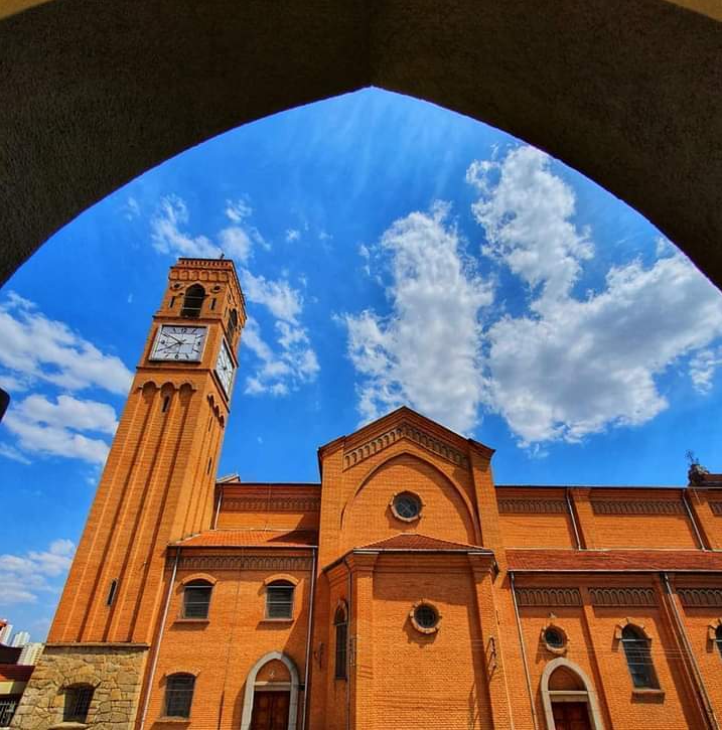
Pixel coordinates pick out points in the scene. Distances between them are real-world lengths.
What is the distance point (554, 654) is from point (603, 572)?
11.1 ft

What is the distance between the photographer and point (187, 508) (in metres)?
19.3

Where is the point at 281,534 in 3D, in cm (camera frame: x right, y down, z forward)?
(-322, 685, 1901)

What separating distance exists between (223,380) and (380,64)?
23.3 metres

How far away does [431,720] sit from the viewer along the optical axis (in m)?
12.9

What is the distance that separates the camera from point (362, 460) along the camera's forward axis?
63.9ft

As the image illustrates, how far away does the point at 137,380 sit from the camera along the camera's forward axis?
2132cm

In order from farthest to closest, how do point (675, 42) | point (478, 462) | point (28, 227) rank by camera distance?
point (478, 462) > point (28, 227) > point (675, 42)

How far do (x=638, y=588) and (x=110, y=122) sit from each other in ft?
66.8

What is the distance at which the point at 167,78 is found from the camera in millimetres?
1824

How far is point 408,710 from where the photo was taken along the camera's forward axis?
512 inches

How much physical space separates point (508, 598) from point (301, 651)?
283 inches

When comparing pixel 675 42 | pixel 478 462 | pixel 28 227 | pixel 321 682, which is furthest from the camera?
pixel 478 462

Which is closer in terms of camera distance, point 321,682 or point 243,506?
point 321,682

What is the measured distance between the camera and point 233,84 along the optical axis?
2006 millimetres

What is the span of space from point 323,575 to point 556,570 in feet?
27.0

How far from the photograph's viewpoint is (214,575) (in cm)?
1690

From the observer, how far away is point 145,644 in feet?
50.8

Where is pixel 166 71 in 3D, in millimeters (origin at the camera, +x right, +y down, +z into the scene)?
(-746, -1124, 1806)

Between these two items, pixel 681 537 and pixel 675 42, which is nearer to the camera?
pixel 675 42

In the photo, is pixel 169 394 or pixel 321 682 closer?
pixel 321 682

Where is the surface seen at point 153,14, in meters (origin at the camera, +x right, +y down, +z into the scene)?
(-0.71, -1.20, 1.61)

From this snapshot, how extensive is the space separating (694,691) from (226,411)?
21.7m
